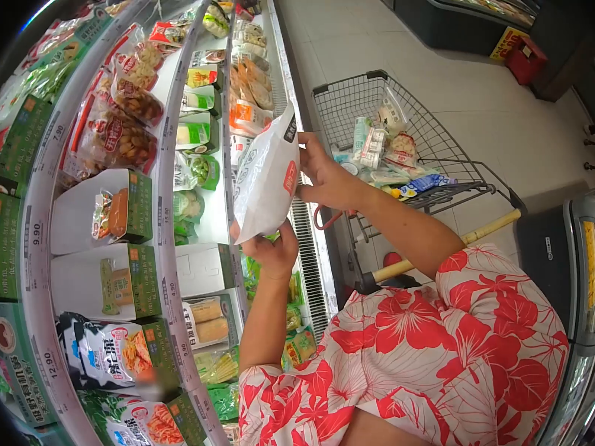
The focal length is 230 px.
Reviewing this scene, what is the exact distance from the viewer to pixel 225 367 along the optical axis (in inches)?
23.42

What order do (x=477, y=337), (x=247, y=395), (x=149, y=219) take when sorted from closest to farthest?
(x=477, y=337), (x=247, y=395), (x=149, y=219)

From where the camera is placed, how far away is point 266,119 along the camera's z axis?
3.459 ft

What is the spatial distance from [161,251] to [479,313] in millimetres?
496

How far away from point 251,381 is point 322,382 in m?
0.148

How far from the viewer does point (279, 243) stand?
33.3 centimetres

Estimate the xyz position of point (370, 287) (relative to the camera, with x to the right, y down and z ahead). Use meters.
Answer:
(0.155, 0.135, 0.454)

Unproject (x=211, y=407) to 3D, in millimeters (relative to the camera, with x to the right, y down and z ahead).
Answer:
(-188, 382, 337)

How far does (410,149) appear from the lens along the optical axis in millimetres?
855

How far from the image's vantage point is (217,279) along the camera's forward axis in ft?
2.194

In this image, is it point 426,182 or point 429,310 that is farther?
point 426,182

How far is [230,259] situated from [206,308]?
16.5 cm

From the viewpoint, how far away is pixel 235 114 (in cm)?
95.9

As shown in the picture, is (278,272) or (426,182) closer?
(278,272)

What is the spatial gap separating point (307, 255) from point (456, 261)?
30.77 inches

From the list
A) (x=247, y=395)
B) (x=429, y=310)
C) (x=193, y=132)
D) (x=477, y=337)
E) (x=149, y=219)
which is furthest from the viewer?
(x=193, y=132)

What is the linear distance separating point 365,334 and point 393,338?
8.5 centimetres

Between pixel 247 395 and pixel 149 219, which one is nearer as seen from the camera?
pixel 247 395

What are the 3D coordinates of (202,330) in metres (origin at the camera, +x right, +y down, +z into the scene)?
(-0.272, 0.299, 0.554)

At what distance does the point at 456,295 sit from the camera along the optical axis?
21.5 centimetres

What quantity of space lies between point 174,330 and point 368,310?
36.6 cm

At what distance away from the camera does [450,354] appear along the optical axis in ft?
0.511

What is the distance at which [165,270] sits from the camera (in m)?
0.376
